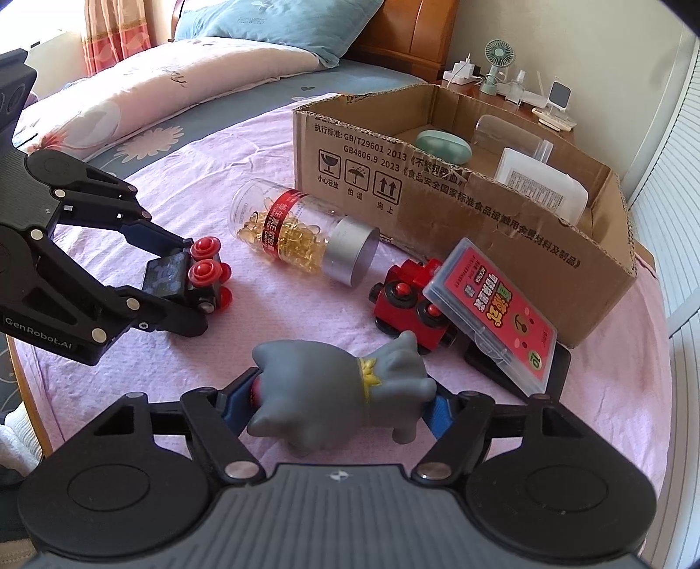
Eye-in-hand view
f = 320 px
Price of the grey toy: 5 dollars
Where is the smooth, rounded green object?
In the cardboard box
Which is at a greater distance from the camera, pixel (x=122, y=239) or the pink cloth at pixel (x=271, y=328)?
pixel (x=122, y=239)
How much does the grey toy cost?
The grey toy costs 5 dollars.
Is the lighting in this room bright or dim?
Bright
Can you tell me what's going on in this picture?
A black gripper holds a grey animal-shaped toy over a table with a pink cover, while another gripper holds a small black and red object near a jar, a cardboard box and other items, with a bed behind.
